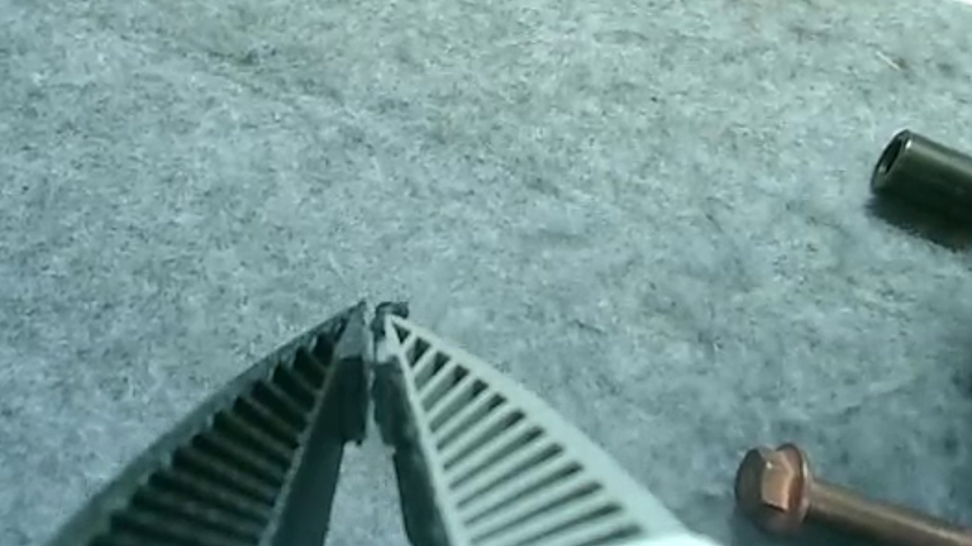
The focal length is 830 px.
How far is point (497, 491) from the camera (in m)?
0.091
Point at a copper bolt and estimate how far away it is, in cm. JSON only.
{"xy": [778, 493], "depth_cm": 18.0}
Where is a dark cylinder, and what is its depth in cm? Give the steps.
Pixel: (926, 174)
Edges: (936, 211), (958, 152)
Apparent span = √((958 − 936)² + (211 − 152)²) = 63 px
Actual span ≈ 1.7 cm
Depth = focal length × actual span ÷ apparent span = 830 × 1.7 ÷ 63 = 22.4 cm
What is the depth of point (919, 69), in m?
0.259
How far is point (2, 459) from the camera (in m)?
0.190
